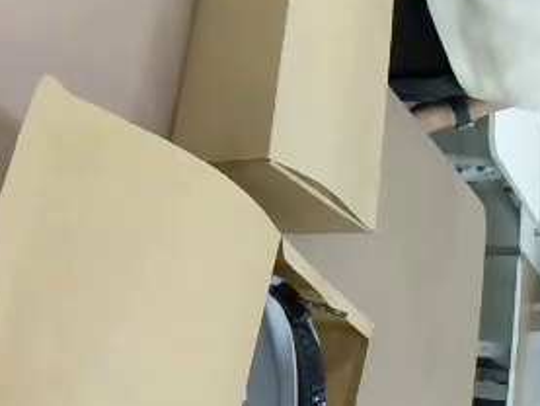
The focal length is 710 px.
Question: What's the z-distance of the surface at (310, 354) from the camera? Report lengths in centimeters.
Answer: The range from the camera to the surface at (310, 354) is 47 centimeters.

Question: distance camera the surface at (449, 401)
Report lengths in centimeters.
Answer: The camera sees the surface at (449, 401) at a depth of 106 centimeters.

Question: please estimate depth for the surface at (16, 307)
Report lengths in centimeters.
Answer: Looking through the camera, the surface at (16, 307) is about 29 centimeters away.

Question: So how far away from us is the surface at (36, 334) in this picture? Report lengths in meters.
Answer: The camera is separated from the surface at (36, 334) by 0.30 meters.

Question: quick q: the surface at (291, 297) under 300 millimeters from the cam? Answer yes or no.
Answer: No.

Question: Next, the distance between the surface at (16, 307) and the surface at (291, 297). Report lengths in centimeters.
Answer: From the surface at (16, 307) to the surface at (291, 297) it is 24 centimeters.

